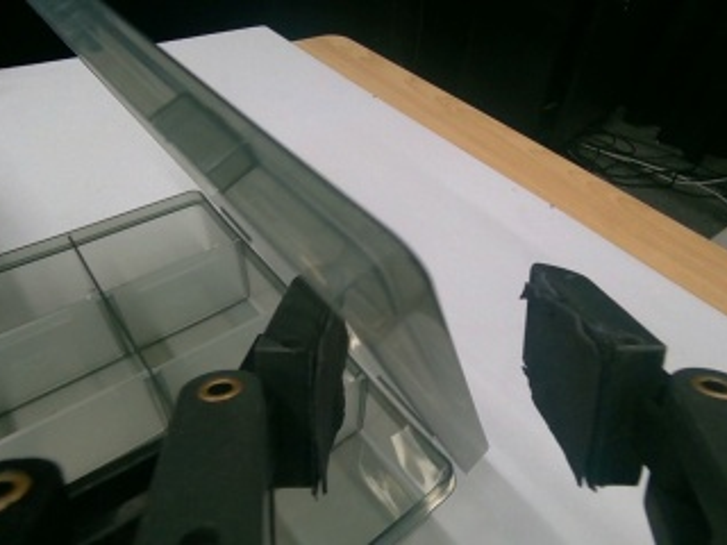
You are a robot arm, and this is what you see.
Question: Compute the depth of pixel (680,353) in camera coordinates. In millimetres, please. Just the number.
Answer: 258

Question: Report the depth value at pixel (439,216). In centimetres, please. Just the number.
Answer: 33

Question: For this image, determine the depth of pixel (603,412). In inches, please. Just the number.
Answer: 3

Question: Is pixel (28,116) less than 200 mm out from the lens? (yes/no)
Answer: No.

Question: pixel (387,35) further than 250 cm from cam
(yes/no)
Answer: No.

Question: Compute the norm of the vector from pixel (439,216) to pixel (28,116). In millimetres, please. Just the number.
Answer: 323

